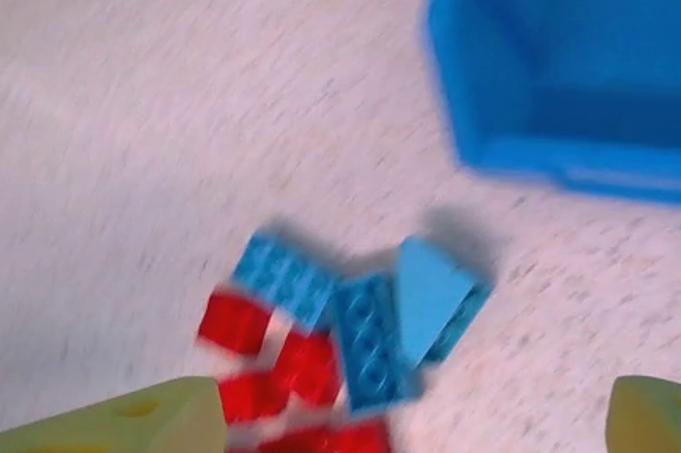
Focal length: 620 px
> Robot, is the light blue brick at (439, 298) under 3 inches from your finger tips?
no
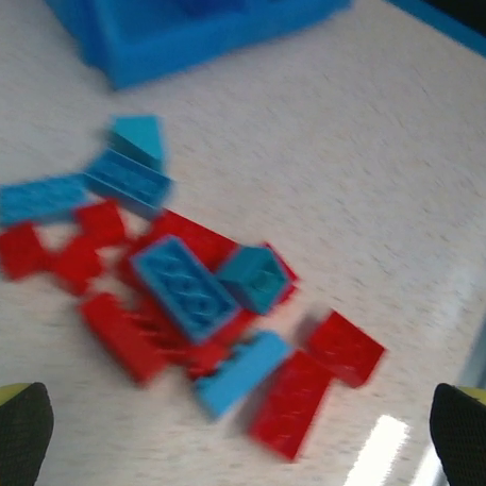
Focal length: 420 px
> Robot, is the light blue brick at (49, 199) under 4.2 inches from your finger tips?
no
